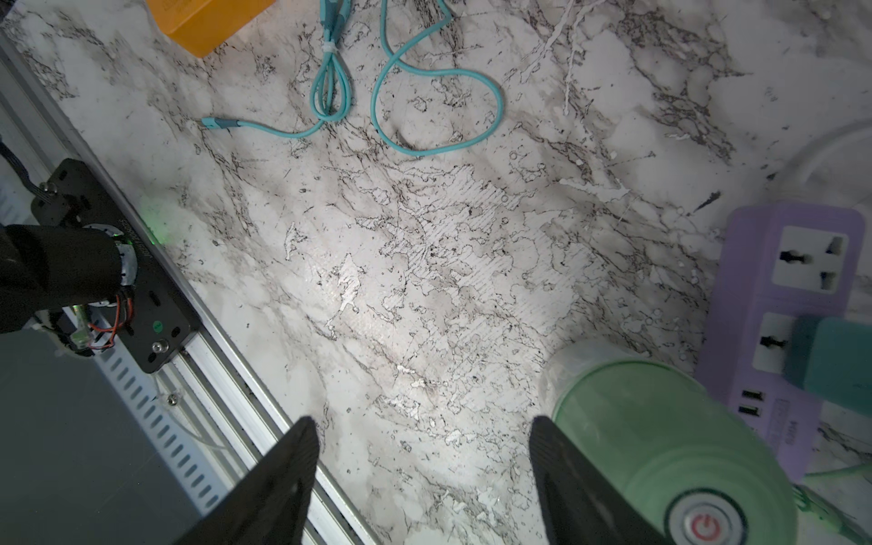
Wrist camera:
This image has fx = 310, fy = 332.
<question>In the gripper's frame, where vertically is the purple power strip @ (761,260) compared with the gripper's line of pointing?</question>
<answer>7 mm up</answer>
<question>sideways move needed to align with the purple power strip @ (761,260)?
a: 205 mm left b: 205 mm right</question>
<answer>b</answer>
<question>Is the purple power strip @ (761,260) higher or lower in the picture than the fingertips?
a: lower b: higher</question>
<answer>b</answer>
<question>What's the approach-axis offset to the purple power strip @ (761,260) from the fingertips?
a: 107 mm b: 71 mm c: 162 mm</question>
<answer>a</answer>
